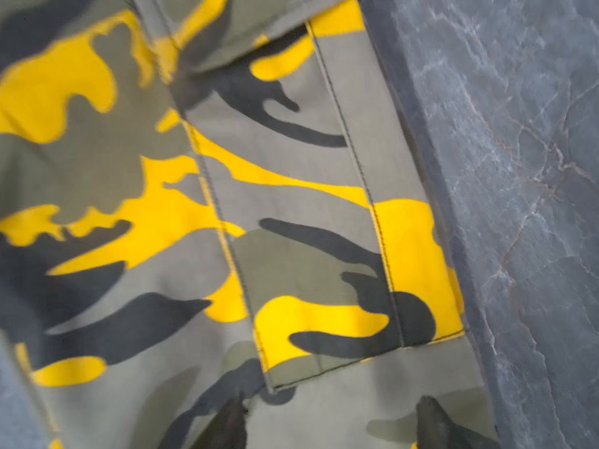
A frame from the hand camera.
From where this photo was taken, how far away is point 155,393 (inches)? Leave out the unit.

6

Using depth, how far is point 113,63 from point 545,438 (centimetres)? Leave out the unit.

28

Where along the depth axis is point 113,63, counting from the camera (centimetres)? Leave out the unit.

16

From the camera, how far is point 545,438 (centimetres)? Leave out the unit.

16

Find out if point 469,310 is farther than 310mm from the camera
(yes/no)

no

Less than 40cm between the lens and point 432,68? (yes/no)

yes

